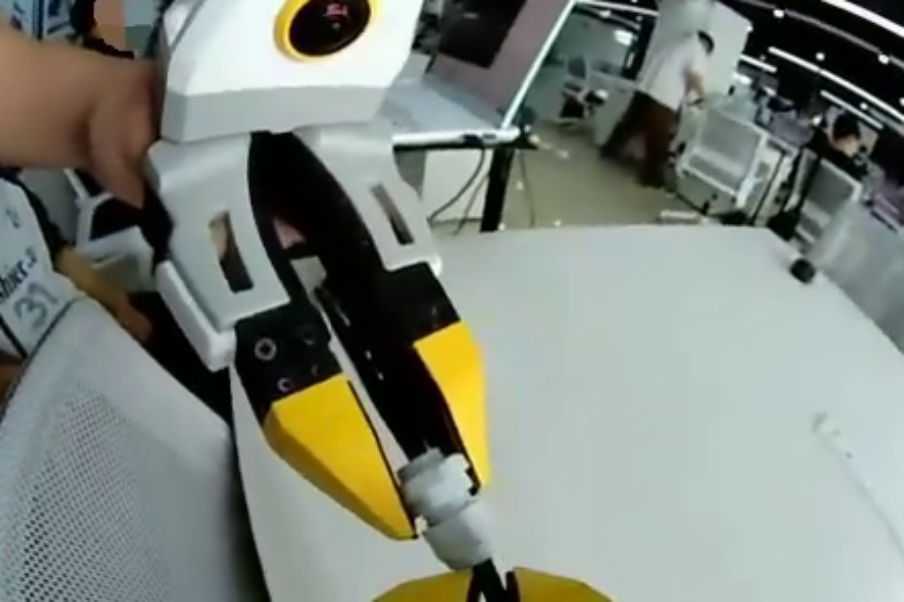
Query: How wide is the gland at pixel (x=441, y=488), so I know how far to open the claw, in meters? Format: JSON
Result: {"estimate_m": 0.017}
